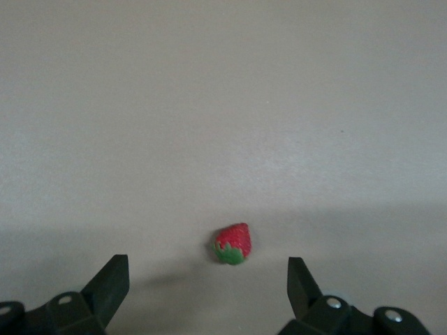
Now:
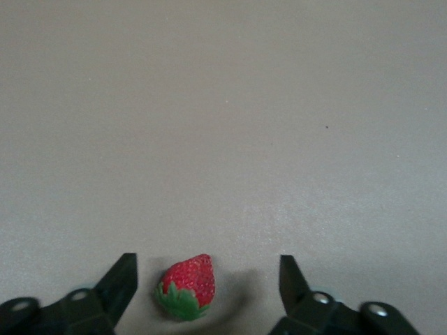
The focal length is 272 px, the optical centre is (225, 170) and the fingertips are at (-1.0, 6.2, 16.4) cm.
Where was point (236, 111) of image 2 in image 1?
[274, 111]
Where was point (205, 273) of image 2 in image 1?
[246, 237]
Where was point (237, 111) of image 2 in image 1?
[275, 111]
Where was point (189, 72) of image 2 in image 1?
[239, 71]
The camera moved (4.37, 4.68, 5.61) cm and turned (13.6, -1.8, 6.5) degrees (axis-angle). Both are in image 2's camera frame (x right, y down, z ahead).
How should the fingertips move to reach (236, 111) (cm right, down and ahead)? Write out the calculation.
Match in image 1: (274, 111)
Lens distortion: small
With the camera's turn undone = (274, 111) rotated by (-13.6, 1.8, -6.5) degrees = (278, 171)
Disparity in y = 171 - 111 = 60 px
Pixels from centre = 171 - 170 = 1 px
Depth = (focal length * move down - pixels from centre * move ahead) / disparity = (272 * 4.68 - 1 * 5.61) / 60 = (1272.96 - 5.61) / 60 = 1267.35 / 60 = 21.1 cm
Right of the camera = (x - centre x) * depth / focal length = (236 - 225) * 21.1 / 272 = 0.9 cm
Down from the camera = (y - centre y) * depth / focal length = (111 - 170) * 21.1 / 272 = -4.6 cm
Offset = (right, down, depth) - fingertips = (0.9, -4.6, 21.1) - (-1.0, 6.2, 16.4) = (1.9, -10.8, 4.7) cm
Would closing now pinch that exact spot? no
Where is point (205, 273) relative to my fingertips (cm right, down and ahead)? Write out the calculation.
Match in image 1: (246, 237)
Lens distortion: small
With the camera's turn undone = (246, 237) rotated by (-13.6, 1.8, -6.5) degrees = (269, 308)
Disparity in x = 269 - 205 = 64 px
Pixels from centre = 269 - 225 = 44 px
Depth = (focal length * move right - pixels from centre * move ahead) / disparity = (272 * 4.37 - 44 * 5.61) / 64 = (1188.64 - 246.84) / 64 = 941.8 / 64 = 14.7 cm
Right of the camera = (x - centre x) * depth / focal length = (205 - 225) * 14.7 / 272 = -1.1 cm
Down from the camera = (y - centre y) * depth / focal length = (273 - 170) * 14.7 / 272 = 5.6 cm
Offset = (right, down, depth) - fingertips = (-1.1, 5.6, 14.7) - (-1.0, 6.2, 16.4) = (-0.1, -0.6, -1.7) cm
Would closing now pinch that exact spot? yes
